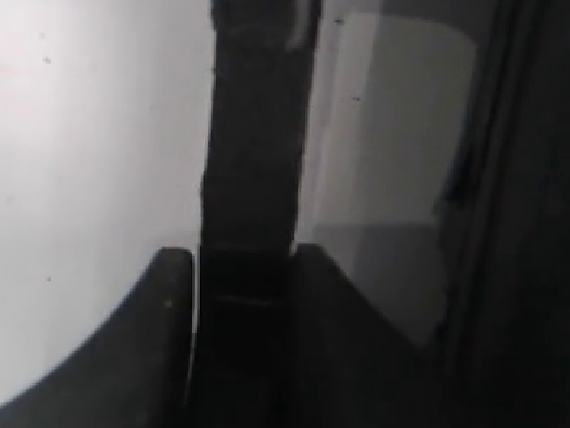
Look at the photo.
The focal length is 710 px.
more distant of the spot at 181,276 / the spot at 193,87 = spot at 193,87
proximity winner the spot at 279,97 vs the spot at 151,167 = spot at 279,97
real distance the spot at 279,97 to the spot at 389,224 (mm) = 49
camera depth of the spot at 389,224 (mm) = 143
